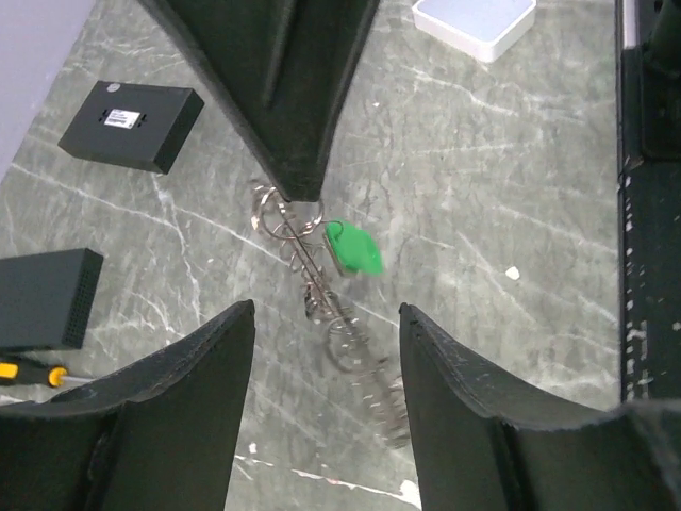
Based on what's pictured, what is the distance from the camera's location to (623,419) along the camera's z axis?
0.118 feet

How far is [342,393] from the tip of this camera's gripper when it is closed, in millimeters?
225

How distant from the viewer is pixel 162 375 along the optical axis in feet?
0.286

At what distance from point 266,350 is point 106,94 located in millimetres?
395

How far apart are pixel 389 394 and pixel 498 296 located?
0.111 metres

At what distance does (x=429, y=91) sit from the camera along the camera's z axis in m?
0.446

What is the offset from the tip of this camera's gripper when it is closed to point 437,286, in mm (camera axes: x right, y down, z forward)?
(82, 7, 217)

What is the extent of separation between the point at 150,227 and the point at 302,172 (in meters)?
0.383

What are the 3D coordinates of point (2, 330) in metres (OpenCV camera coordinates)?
(-0.337, 0.075, 0.456)

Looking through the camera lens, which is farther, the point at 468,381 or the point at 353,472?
the point at 353,472

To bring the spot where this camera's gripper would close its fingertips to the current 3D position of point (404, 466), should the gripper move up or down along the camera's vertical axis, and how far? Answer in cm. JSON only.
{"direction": "down", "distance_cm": 13.1}

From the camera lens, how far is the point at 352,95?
0.475 meters

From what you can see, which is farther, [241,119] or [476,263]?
[476,263]

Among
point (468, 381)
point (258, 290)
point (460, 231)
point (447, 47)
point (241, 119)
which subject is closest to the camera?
point (468, 381)

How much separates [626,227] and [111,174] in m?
0.527

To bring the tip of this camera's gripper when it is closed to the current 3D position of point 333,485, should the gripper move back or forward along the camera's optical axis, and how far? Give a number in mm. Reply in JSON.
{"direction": "forward", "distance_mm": 182}

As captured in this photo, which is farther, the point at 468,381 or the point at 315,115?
the point at 315,115

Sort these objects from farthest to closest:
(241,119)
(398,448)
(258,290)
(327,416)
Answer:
(258,290)
(327,416)
(398,448)
(241,119)

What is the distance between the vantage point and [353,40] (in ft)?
0.435

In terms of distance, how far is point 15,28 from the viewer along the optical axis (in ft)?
1.983

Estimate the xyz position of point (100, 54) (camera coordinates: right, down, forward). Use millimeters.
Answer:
(-338, -282, 646)

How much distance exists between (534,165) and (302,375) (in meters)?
0.259

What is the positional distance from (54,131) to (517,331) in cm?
61.7

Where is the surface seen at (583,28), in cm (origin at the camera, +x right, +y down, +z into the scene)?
(22.6, -21.1, 42.2)

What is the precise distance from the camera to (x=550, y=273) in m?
0.344

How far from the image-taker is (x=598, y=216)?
0.350 meters

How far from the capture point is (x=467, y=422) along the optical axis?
2.67 inches
